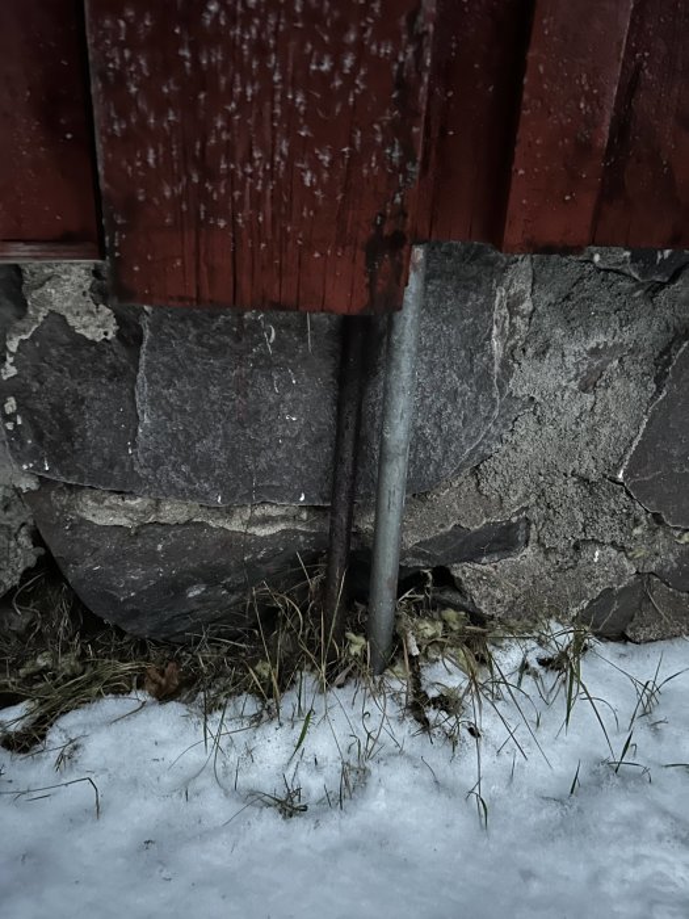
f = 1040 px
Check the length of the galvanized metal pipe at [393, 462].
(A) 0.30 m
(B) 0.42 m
(B) 0.42 m
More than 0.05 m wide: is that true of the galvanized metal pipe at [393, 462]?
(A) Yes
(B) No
(B) No
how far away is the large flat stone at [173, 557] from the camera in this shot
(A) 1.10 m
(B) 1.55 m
(A) 1.10 m
